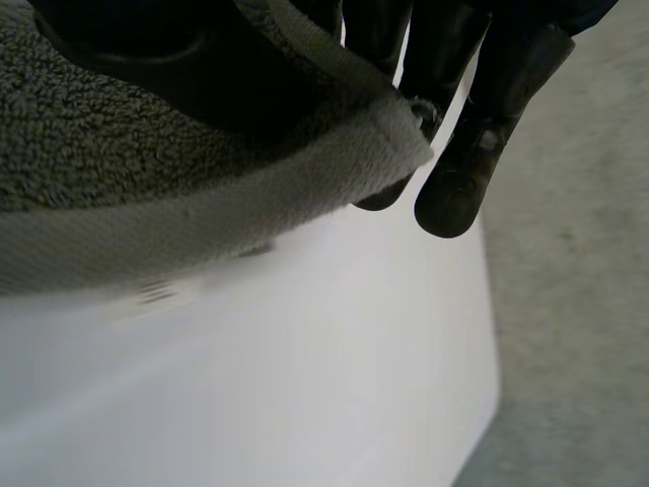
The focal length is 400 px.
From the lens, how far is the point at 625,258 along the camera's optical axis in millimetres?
481

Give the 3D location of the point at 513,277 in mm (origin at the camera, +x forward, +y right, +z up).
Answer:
(564, 273, -53)

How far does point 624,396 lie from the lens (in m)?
0.500

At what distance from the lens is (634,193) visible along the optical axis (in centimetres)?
46.8

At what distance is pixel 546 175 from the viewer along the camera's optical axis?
52.2cm

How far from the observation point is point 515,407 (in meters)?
0.585

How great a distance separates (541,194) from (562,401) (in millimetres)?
286

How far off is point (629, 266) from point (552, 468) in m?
0.308

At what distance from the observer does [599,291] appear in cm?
50.2

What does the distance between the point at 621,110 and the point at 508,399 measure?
416mm

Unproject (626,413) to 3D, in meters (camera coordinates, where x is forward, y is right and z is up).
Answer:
(0.501, 0.387, -0.219)

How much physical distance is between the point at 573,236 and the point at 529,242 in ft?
0.172

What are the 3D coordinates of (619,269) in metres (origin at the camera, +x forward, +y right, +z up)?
(0.487, 0.367, -0.036)

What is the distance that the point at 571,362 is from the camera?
1.746ft

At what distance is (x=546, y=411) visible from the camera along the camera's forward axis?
22.02 inches

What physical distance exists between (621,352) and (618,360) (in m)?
0.011

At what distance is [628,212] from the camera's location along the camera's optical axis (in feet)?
1.554
